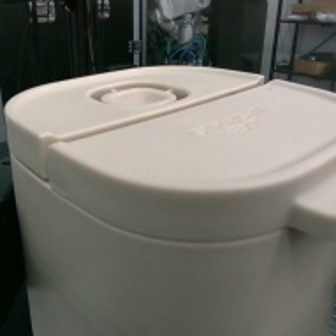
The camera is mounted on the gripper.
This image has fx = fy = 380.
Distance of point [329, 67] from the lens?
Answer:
270.1 centimeters
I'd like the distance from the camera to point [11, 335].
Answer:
18.0 centimeters
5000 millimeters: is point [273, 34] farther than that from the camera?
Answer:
No
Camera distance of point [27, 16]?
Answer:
181.8 centimeters
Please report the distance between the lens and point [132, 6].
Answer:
235.0 centimeters
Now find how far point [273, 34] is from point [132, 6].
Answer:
120.3 centimeters
